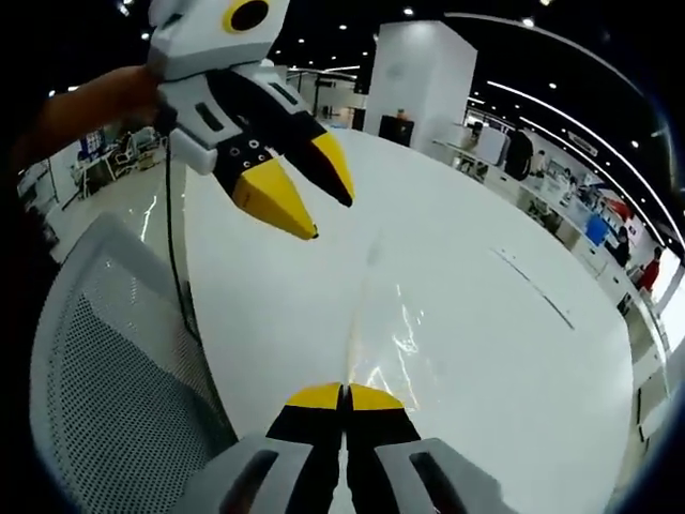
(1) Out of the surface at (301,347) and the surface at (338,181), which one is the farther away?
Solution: the surface at (301,347)
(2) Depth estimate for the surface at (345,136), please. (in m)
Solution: 1.197 meters
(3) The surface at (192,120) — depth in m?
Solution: 0.083 meters
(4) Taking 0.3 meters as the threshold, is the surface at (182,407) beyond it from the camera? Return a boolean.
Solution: false
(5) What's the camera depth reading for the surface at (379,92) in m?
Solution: 1.862 meters
